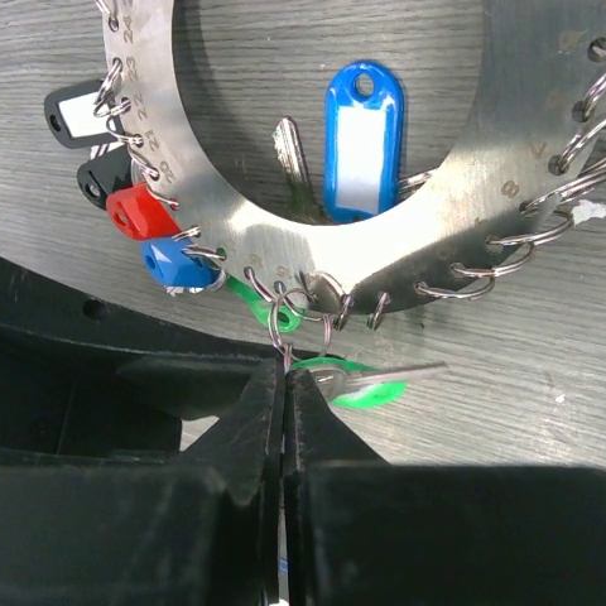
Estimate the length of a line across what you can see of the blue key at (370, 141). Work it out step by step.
Real span ≈ 2.2 cm
Endpoints: (326, 140), (401, 142)
Apparent span = sqrt((401 - 326)^2 + (142 - 140)^2) = 75 px
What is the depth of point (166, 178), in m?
0.178
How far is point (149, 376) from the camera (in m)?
0.167
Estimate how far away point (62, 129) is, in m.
0.216
